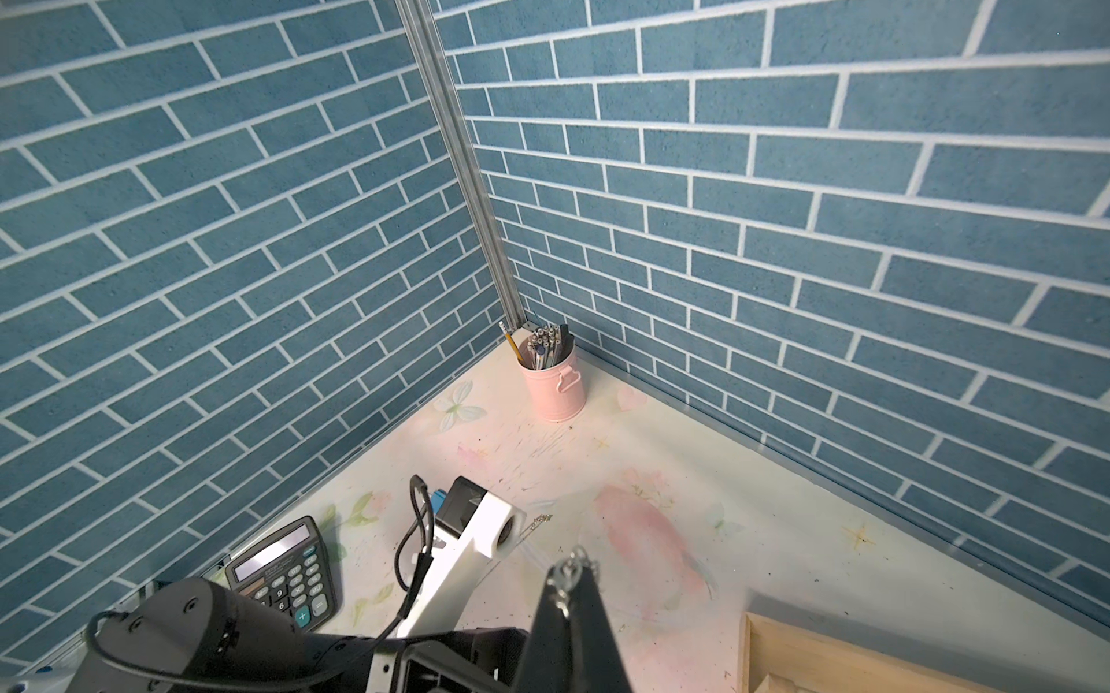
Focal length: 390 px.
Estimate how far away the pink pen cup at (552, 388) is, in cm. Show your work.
Physical size: about 8.5 cm
Edges: (531, 395), (581, 379)
Size in pixels = sqrt((581 - 531)^2 + (395 - 379)^2) = 52 px
Depth = focal length * physical size / size in pixels = 390 * 8.5 / 52 = 63.8 cm
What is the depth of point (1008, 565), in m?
0.404
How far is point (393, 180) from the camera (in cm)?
63.2
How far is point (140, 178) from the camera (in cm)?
44.4
